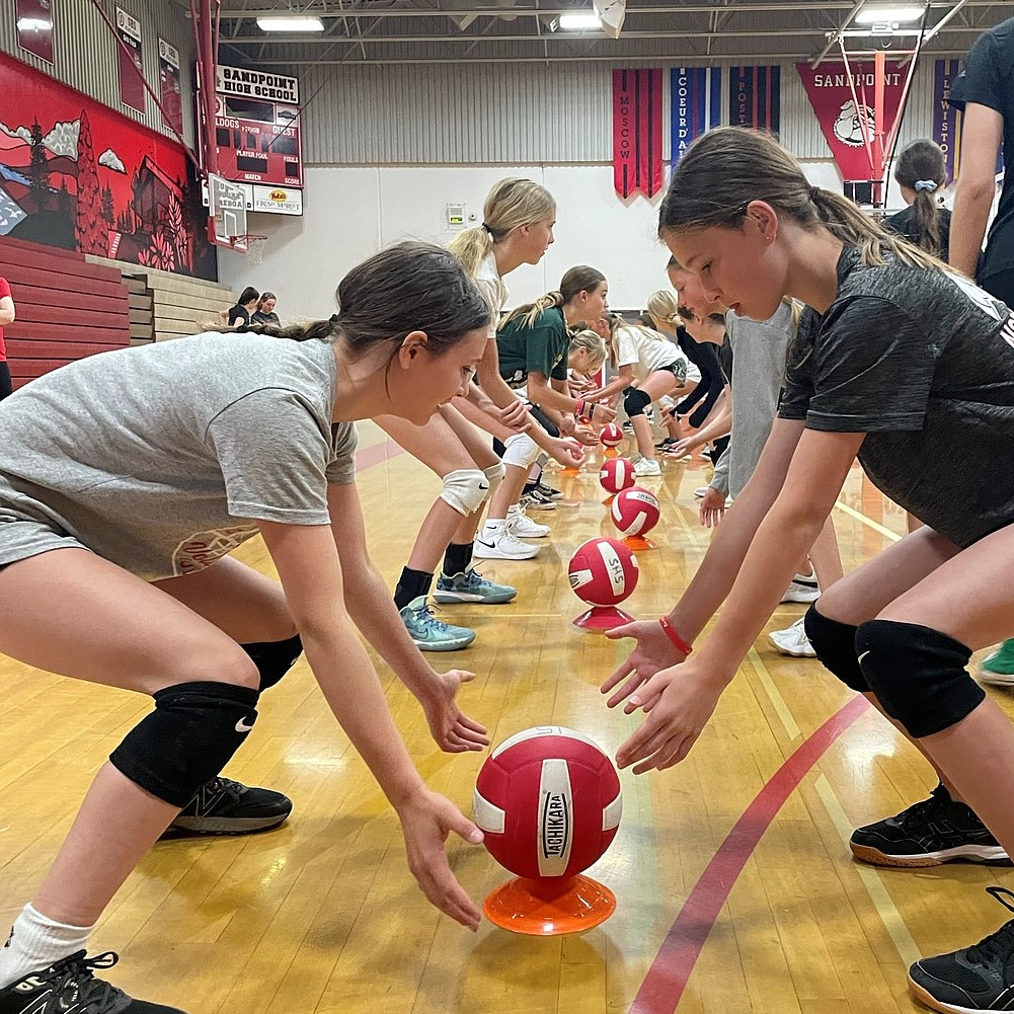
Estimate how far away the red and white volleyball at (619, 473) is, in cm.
721.5
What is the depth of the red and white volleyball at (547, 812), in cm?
207.2
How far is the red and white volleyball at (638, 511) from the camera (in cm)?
595.7
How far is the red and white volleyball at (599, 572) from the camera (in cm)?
444.9
